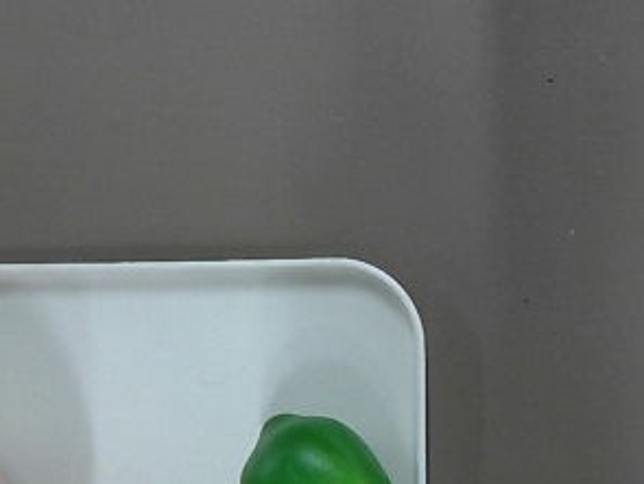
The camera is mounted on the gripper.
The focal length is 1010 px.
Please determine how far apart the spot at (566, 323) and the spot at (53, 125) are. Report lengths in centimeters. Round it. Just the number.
23
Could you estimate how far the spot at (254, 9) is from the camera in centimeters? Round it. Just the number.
42
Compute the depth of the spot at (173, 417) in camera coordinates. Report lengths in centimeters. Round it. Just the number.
42
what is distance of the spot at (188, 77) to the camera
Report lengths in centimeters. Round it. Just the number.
43
